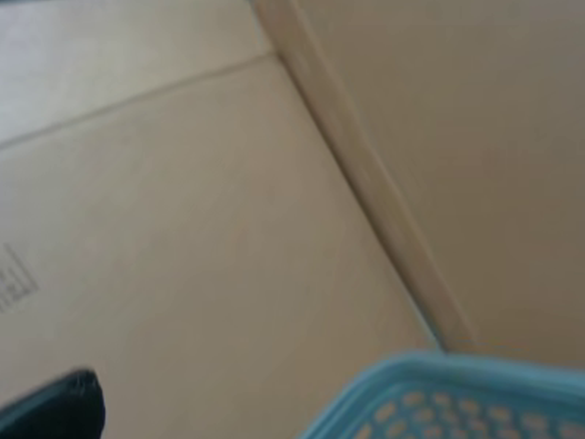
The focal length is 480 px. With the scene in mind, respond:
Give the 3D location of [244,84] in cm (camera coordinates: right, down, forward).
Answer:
(-7.3, -21.3, 76.3)

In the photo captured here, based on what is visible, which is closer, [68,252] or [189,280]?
[68,252]

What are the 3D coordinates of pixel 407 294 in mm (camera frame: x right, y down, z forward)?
(228, 149, 922)

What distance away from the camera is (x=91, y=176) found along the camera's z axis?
0.578m

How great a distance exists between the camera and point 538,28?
1.666ft

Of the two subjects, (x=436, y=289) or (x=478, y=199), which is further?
(x=436, y=289)

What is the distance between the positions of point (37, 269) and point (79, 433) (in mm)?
484

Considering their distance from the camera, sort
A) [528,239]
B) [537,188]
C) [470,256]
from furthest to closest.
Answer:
[470,256], [528,239], [537,188]

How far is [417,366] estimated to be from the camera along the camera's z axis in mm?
480

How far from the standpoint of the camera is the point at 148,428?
0.565 m

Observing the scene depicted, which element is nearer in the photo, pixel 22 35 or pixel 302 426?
pixel 22 35

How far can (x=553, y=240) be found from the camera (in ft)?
2.065

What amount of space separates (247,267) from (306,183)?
0.192 meters

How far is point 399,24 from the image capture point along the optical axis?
628 millimetres

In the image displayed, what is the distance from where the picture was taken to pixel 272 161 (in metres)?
0.770

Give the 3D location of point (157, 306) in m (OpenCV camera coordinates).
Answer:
(-0.163, 0.106, 0.598)

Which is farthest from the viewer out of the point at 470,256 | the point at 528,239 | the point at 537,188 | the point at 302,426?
the point at 470,256

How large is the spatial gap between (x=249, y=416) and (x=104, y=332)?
0.748ft

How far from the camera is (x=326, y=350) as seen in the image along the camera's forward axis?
2.498 ft

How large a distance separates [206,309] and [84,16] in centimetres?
39.6

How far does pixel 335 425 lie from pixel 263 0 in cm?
64.6

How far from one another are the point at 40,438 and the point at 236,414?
601 millimetres

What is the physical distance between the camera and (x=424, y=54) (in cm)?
62.5
